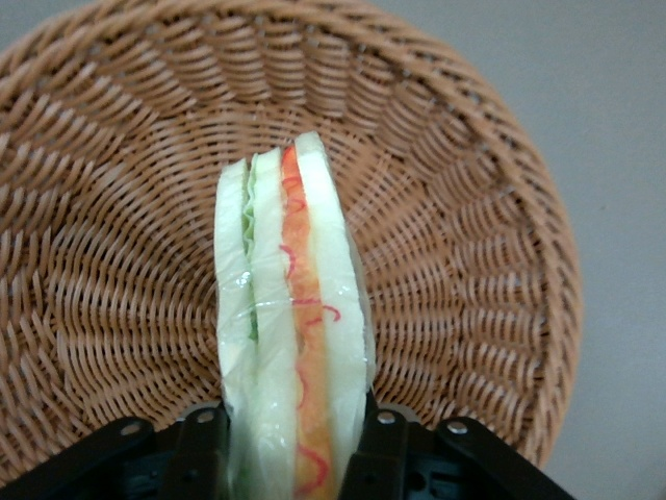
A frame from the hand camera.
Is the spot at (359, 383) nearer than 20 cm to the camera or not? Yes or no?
Yes
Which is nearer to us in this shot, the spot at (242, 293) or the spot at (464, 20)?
The spot at (242, 293) is closer to the camera.
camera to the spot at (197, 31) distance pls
Around 16.1 cm.
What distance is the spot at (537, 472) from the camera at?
9.3 cm or so.
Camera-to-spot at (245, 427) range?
Estimated at 12.2 cm.
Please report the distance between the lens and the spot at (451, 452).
I'd say 10.5 cm.
